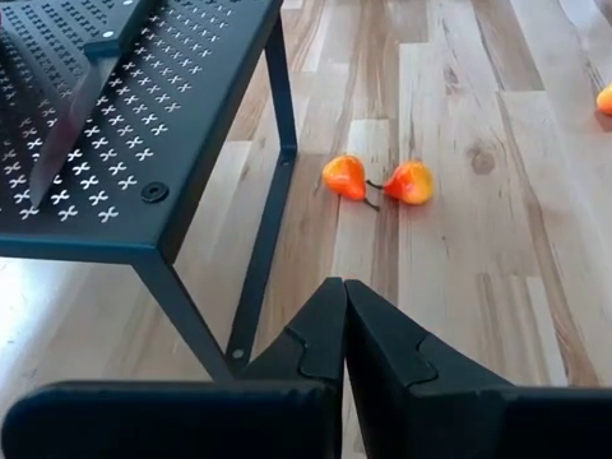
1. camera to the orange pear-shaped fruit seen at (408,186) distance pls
Roughly 293 millimeters from the viewpoint.
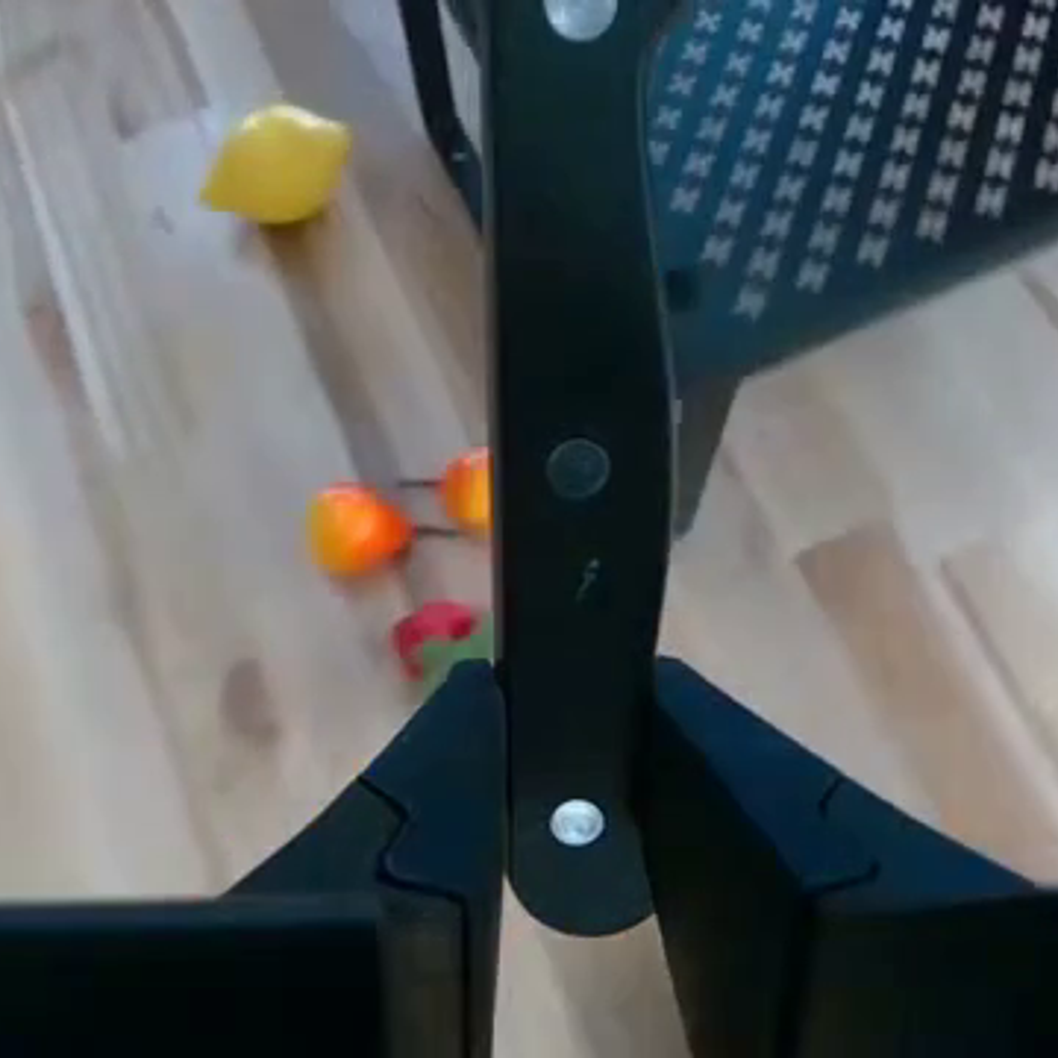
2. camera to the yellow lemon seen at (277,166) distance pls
Roughly 372 millimeters from the viewpoint.
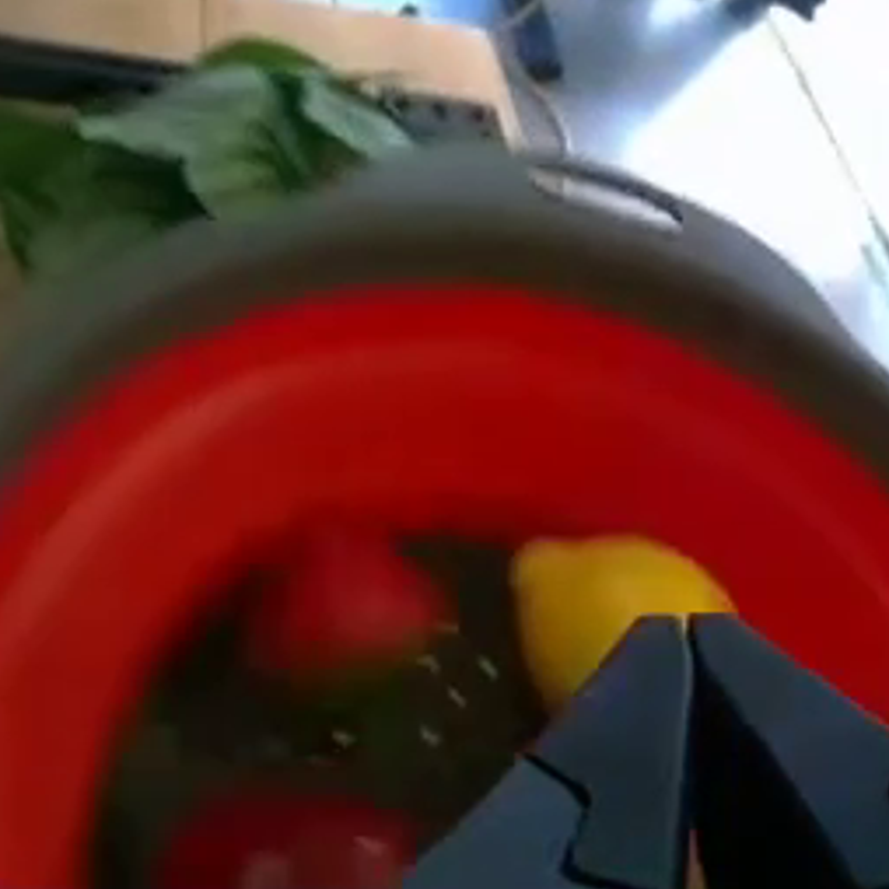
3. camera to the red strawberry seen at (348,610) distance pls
Roughly 192 millimeters from the viewpoint.
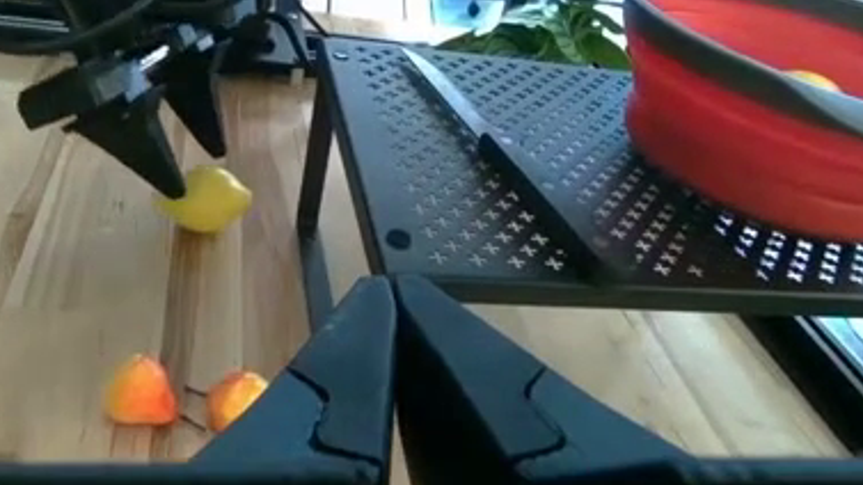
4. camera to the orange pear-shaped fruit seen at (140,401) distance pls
Roughly 347 millimeters from the viewpoint.
